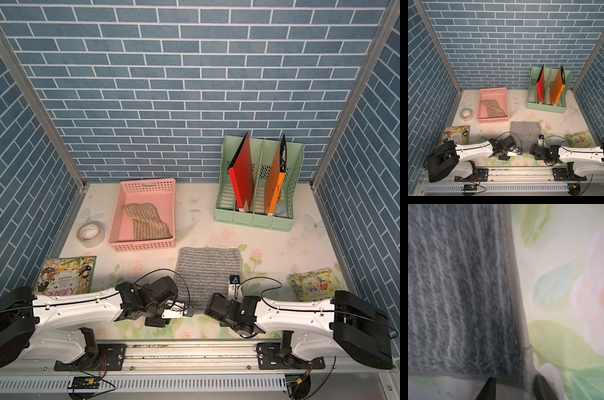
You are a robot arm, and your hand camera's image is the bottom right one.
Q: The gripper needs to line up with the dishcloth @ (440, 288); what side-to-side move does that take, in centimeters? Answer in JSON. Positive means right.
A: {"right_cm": -5.8}
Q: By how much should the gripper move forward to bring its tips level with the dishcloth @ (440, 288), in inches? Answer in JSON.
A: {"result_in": 1.0}
